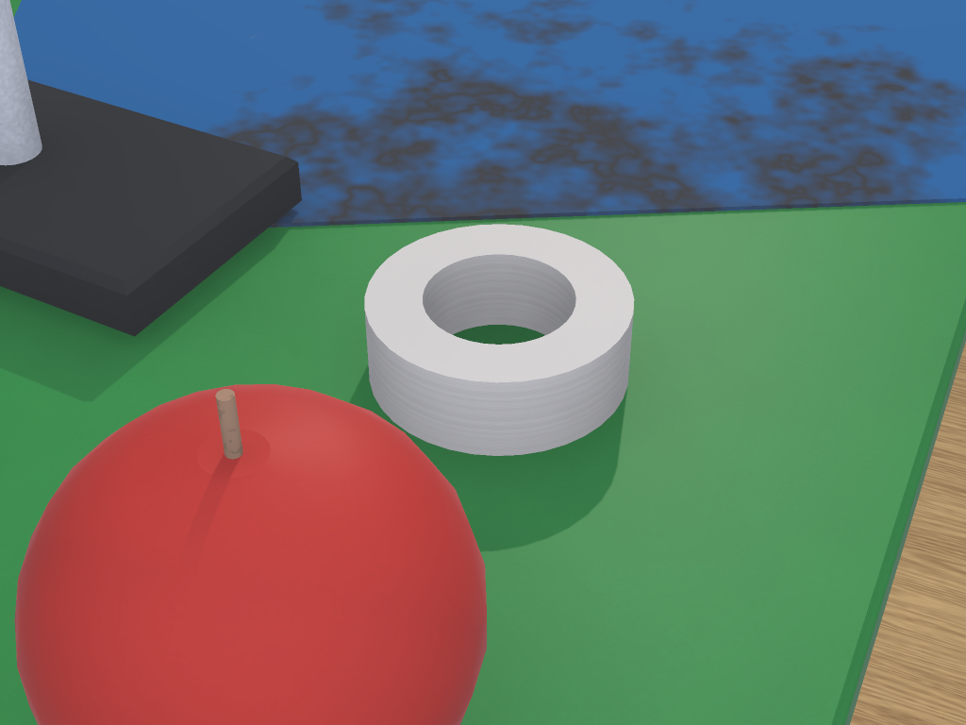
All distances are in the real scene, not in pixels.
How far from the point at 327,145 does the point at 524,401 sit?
0.13 m

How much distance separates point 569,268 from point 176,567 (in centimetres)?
14.4

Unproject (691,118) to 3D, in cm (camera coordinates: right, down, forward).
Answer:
(5.8, -6.7, 39.3)

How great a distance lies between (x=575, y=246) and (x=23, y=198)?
0.427 feet

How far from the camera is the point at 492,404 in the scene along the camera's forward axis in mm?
278

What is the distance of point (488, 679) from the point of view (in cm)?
24.2

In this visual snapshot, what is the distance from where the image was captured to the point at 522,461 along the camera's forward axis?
0.28 m

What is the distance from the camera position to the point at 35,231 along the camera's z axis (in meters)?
0.32

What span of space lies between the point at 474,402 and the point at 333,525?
9.4 centimetres

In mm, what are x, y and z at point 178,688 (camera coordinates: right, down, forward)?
(-38, 41, 179)

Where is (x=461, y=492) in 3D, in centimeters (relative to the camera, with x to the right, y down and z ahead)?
(-0.4, 2.5, 27.8)

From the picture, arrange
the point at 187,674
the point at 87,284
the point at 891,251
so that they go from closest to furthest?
the point at 187,674, the point at 87,284, the point at 891,251

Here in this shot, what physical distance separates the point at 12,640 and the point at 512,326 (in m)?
0.13

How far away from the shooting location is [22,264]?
12.55 inches

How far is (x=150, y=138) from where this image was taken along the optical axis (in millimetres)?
355

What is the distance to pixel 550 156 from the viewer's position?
0.38 meters

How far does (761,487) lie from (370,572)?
116 mm

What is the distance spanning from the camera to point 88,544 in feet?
0.61

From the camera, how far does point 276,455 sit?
0.19m

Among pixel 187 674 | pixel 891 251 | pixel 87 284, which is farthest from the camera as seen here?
pixel 891 251

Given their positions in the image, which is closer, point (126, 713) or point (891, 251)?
point (126, 713)

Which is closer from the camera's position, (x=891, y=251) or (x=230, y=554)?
(x=230, y=554)
